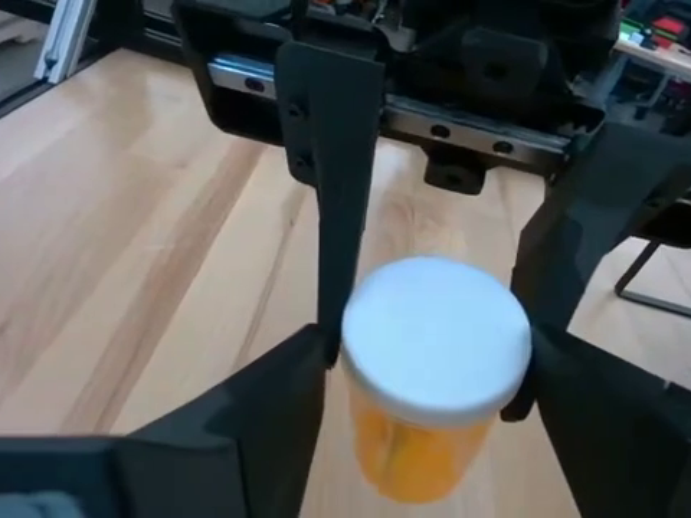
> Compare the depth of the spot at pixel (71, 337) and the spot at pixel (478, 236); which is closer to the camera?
spot at pixel (71, 337)
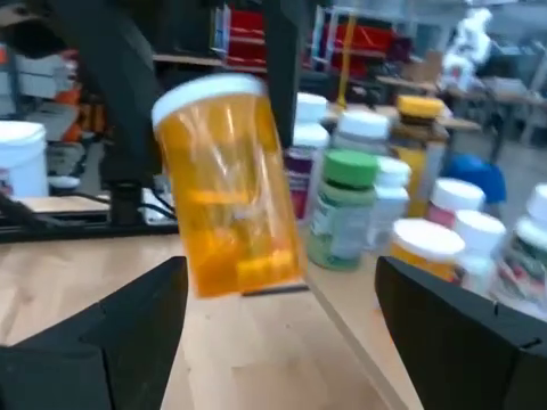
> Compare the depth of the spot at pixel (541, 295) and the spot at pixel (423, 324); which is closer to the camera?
spot at pixel (423, 324)
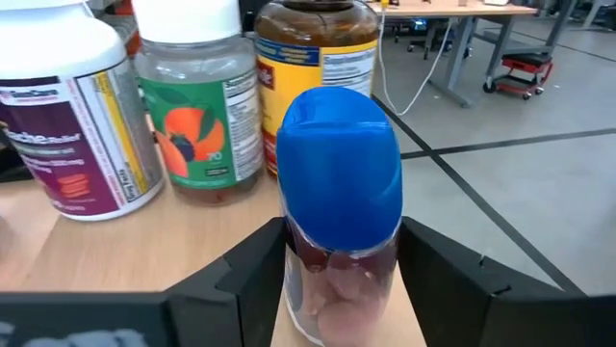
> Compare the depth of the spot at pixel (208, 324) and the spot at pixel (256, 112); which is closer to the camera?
spot at pixel (208, 324)
